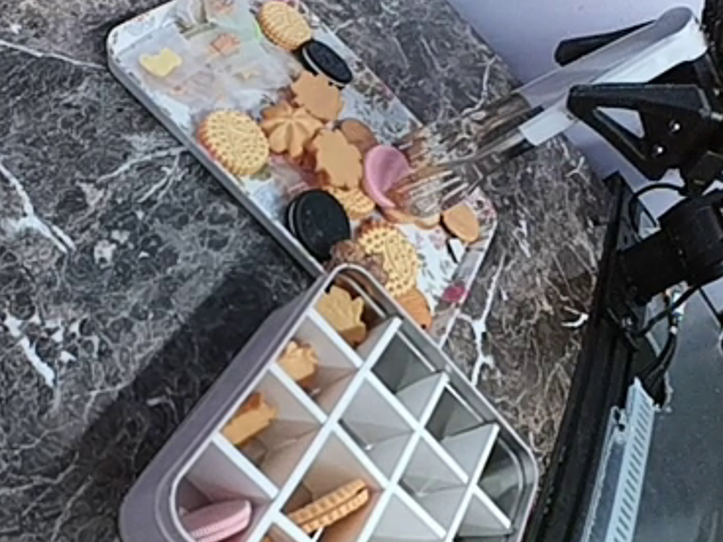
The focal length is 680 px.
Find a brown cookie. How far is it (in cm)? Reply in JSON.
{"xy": [315, 93], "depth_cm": 47.1}
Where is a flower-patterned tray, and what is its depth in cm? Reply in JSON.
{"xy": [450, 262], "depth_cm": 50.4}
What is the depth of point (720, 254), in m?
0.57
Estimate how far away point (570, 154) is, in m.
0.75
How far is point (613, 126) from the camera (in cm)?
34.5
